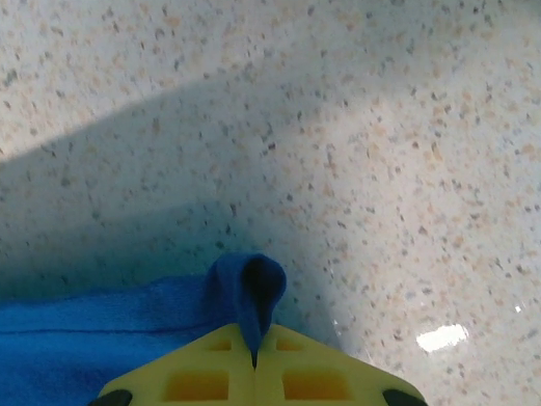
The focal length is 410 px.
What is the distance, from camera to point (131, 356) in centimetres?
15.5

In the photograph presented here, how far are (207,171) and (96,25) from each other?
0.220 feet

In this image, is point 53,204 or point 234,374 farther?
point 53,204

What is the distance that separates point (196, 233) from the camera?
0.16 m

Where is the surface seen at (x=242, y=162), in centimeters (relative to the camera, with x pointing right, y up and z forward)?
(-1.1, 1.5, 15.3)

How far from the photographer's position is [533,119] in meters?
0.15

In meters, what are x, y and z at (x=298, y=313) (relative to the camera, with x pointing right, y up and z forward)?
(0.011, -0.044, 0.165)

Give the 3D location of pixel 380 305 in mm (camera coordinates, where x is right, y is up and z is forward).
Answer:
(43, -41, 163)

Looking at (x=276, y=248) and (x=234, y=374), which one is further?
(x=276, y=248)

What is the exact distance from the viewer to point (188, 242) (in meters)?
0.16

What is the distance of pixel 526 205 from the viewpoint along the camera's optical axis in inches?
6.05

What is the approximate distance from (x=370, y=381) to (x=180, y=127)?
113mm

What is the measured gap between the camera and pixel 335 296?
163 millimetres

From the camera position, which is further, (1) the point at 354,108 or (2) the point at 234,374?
(1) the point at 354,108

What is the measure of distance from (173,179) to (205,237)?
0.03 m

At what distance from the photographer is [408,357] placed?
167mm

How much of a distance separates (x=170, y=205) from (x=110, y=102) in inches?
1.77

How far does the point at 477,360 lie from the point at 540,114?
0.320 feet

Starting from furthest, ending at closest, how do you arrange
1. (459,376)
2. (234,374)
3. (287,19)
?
(459,376), (287,19), (234,374)

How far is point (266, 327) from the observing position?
8.6cm

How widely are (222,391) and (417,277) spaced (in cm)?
11.0

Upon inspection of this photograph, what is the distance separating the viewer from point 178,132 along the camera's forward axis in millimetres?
151

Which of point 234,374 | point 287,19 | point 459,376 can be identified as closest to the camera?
point 234,374
